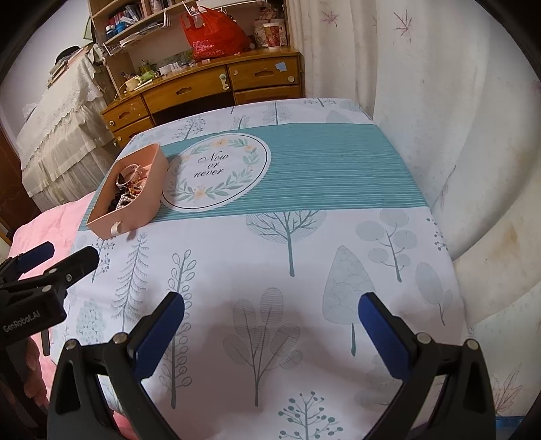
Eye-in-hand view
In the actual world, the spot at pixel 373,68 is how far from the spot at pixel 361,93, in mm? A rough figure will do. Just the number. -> 90
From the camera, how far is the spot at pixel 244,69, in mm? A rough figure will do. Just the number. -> 750
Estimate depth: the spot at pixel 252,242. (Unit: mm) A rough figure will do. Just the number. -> 241
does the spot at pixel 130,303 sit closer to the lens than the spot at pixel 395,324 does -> no
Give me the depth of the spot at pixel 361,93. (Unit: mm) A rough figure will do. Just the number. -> 423
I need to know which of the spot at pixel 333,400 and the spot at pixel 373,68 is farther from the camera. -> spot at pixel 373,68
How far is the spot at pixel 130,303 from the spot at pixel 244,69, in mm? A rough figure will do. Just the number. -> 1018
